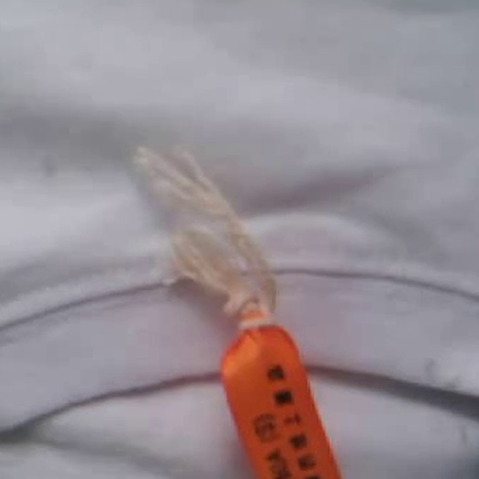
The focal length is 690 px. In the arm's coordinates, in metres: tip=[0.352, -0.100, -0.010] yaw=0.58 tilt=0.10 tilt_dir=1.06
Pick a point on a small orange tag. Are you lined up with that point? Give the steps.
Small orange tag: pixel (288, 434)
Spot straight below the gripper: (219, 437)
Offset right in the picture ~ 0.011 m
Offset up in the picture ~ 0.007 m
Picture right, in the arm's axes = (cos(yaw), sin(yaw)) = (cos(0.58), sin(0.58)) = (0.836, 0.548)
Picture up, in the arm's axes = (-sin(yaw), cos(yaw)) = (-0.548, 0.836)
Move = offset right * picture right + offset up * picture up = 0.011 * (0.836, 0.548) + 0.007 * (-0.548, 0.836) = (0.005, 0.012) m
Goal = tip + move = (0.352, -0.100) + (0.005, 0.012) = (0.357, -0.088) m
Distance to move = sqrt(0.005**2 + 0.012**2) = 0.013 m
Lined up (within 0.02 m)? 0.013 < 0.02, so yes
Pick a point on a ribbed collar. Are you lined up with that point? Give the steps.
Ribbed collar: pixel (47, 344)
Spot straight below the gripper: (219, 437)
Offset right in the picture ~ -0.029 m
Offset up in the picture ~ 0.019 m
Picture right, in the arm's axes = (cos(yaw), sin(yaw)) = (cos(0.58), sin(0.58)) = (0.836, 0.548)
Picture up, in the arm's axes = (-sin(yaw), cos(yaw)) = (-0.548, 0.836)
Move = offset right * picture right + offset up * picture up = -0.029 * (0.836, 0.548) + 0.019 * (-0.548, 0.836) = (-0.035, 0.000) m
Goal = tip + move = (0.352, -0.100) + (-0.035, 0.000) = (0.317, -0.100) m
Distance to move = sqrt((-0.035)**2 + 0.000**2) = 0.035 m
Lined up (within 0.02 m)? 0.035 >= 0.02, so no
